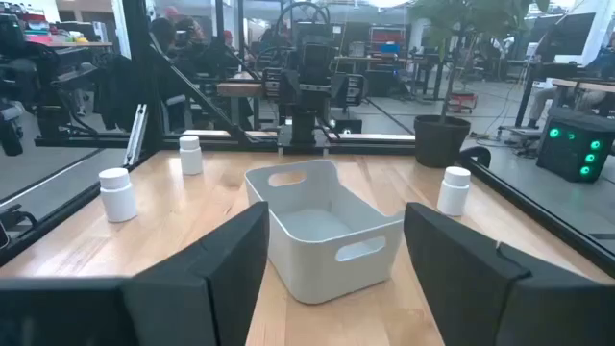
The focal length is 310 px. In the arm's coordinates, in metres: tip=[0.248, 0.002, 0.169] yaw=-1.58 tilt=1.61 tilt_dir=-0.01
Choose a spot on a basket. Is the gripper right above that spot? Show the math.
Basket: at (332, 262)
Going straight down, the gripper lands: below the picture
Error right in the picture ≈ 0.019 m
Error up in the picture ≈ 0.160 m
Picture right, in the arm's axes = (cos(yaw), sin(yaw)) = (cos(-1.58), sin(-1.58)) = (-0.009, -1.000)
Picture up, in the arm's axes = (-sin(yaw), cos(yaw)) = (1.000, -0.009)
Move = error right × picture right + error up × picture up = 0.019 × (-0.009, -1.000) + 0.160 × (1.000, -0.009) = (0.160, -0.020) m
New position = tip + move = (0.248, 0.002) + (0.160, -0.020) = (0.408, -0.018) m
Distance to move = √(0.160² + (-0.020)²) = 0.161 m
Lined up (within 0.02 m)? 0.161 ≥ 0.02, so no
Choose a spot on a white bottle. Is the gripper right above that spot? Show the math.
White bottle: at (455, 183)
Going straight down, the gripper lands: below the picture
Error right in the picture ≈ 0.223 m
Error up in the picture ≈ 0.348 m
Picture right, in the arm's axes = (cos(yaw), sin(yaw)) = (cos(-1.58), sin(-1.58)) = (-0.009, -1.000)
Picture up, in the arm's axes = (-sin(yaw), cos(yaw)) = (1.000, -0.009)
Move = error right × picture right + error up × picture up = 0.223 × (-0.009, -1.000) + 0.348 × (1.000, -0.009) = (0.346, -0.226) m
New position = tip + move = (0.248, 0.002) + (0.346, -0.226) = (0.594, -0.224) m
Distance to move = √(0.346² + (-0.226)²) = 0.413 m
Lined up (within 0.02 m)? 0.413 ≥ 0.02, so no
